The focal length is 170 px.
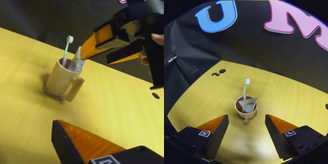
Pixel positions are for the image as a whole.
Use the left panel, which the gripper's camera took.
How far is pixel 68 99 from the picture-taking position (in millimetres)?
459

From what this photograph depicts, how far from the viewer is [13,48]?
21.88 inches

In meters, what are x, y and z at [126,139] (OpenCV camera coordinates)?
(0.141, 0.184, 0.434)

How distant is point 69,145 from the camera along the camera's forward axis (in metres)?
0.122

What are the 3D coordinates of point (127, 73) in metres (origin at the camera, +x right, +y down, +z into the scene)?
(0.244, -0.041, 0.849)

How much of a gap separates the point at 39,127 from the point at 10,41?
437mm

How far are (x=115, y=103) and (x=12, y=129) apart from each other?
369 millimetres

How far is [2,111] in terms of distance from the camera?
324mm

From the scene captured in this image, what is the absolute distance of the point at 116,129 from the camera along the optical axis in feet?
1.488

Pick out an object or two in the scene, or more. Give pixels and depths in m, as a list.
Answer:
- cup (60, 84): 0.435 m

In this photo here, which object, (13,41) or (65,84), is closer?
(65,84)

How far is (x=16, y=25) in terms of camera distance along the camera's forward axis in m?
0.645

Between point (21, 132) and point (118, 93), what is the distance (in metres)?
0.418

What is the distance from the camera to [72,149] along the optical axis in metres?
0.117

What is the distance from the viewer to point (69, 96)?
45.2 cm

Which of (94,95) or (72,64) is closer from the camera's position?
(72,64)

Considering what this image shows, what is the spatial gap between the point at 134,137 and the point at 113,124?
0.286 ft

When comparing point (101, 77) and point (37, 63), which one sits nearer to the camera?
point (37, 63)
